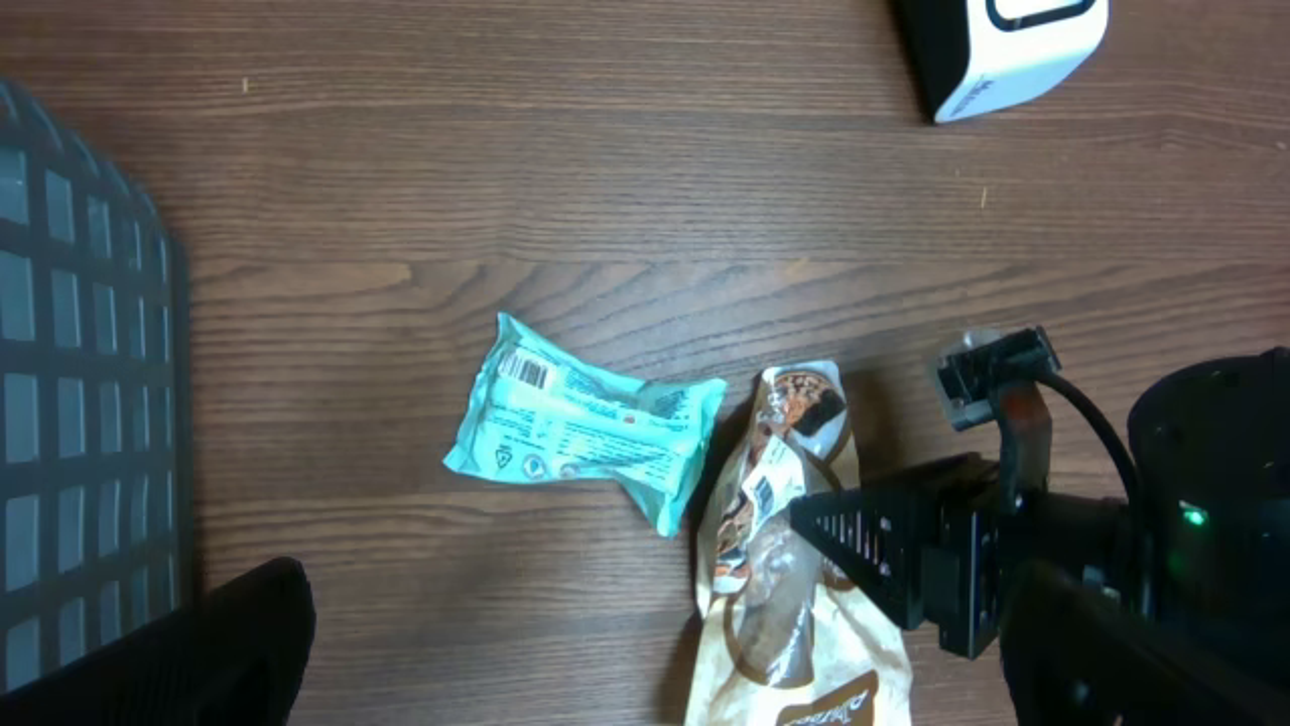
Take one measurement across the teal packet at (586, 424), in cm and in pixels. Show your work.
Real size ~ 12.5 cm
Edge pixels: (472, 390), (701, 460)
Apparent size = sqrt((701 - 472)**2 + (460 - 390)**2) = 239 px
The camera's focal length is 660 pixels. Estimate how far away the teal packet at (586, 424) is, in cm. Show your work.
Depth = focal length * real size / apparent size = 660 * 12.5 / 239 = 34.5 cm
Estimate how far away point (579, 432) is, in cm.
32.8
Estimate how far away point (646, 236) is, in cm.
37.3
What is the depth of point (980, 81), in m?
0.361
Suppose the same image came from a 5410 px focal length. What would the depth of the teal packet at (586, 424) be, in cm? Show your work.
Depth = focal length * real size / apparent size = 5410 * 12.5 / 239 = 282.9 cm
